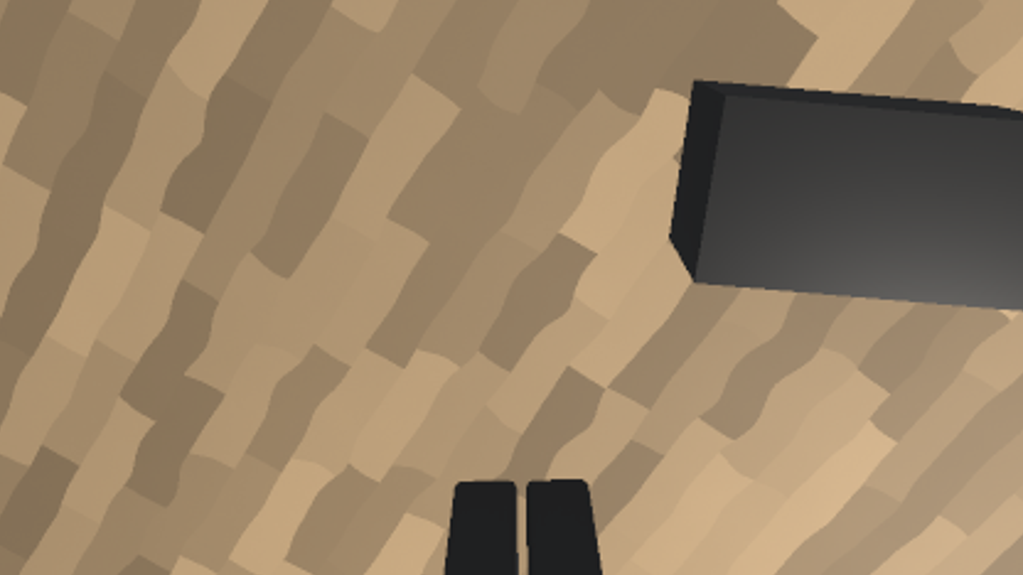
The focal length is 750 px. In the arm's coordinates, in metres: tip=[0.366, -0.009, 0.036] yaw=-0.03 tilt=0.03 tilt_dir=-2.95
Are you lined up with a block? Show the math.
Block: at (871, 195)
Spot straight below the gripper: (529, 293)
Error right in the picture ~ 0.063 m
Error up in the picture ~ 0.031 m
Picture right, in the arm's axes = (cos(yaw), sin(yaw)) = (cos(-0.03), sin(-0.03)) = (1.000, -0.030)
Picture up, in the arm's axes = (-sin(yaw), cos(yaw)) = (0.030, 1.000)
Move = error right * picture right + error up * picture up = 0.063 * (1.000, -0.030) + 0.031 * (0.030, 1.000) = (0.064, 0.029) m
Goal = tip + move = (0.366, -0.009) + (0.064, 0.029) = (0.430, 0.020) m
Distance to move = sqrt(0.064**2 + 0.029**2) = 0.070 m
Lined up (within 0.02 m)? 0.070 >= 0.02, so no
